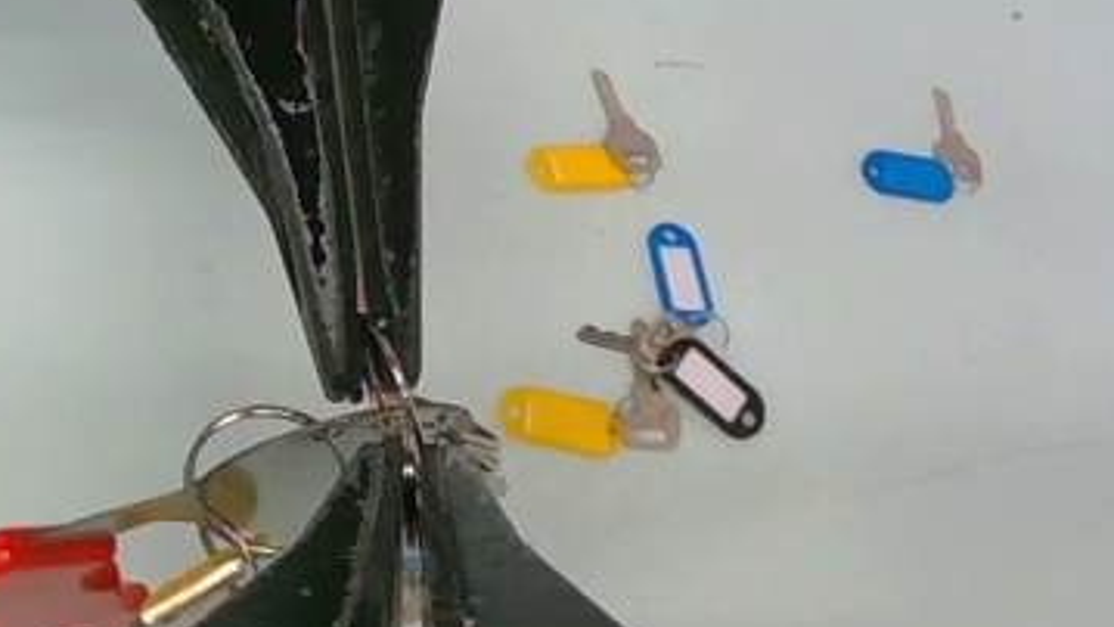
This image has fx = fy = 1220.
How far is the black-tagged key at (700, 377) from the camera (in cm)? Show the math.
Physical size ≈ 4.8 cm
Edges: (667, 349), (762, 428)
Apparent size = √((762 − 667)² + (428 − 349)²) = 124 px
Distance from the camera = focal length × physical size ÷ apparent size = 1220 × 4.8 ÷ 124 = 47.2 cm
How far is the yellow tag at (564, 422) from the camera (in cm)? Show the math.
Physical size ≈ 4.4 cm
Edges: (499, 408), (614, 433)
Apparent size = √((614 − 499)² + (433 − 408)²) = 118 px
Distance from the camera = focal length × physical size ÷ apparent size = 1220 × 4.4 ÷ 118 = 45.5 cm
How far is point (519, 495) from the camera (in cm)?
43.0
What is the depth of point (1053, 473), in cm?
50.2
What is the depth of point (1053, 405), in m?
0.52
